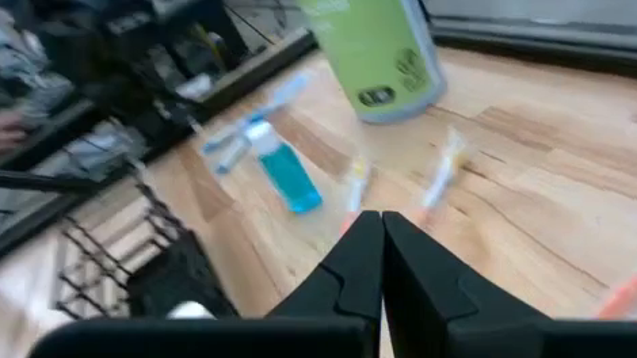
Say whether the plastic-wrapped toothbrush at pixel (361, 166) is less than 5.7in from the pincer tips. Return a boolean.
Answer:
False
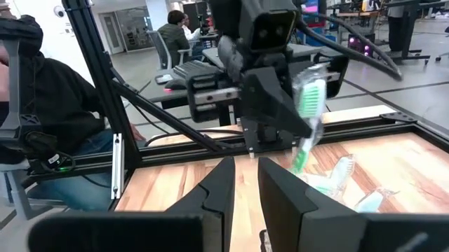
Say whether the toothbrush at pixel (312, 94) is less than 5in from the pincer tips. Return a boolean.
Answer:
True
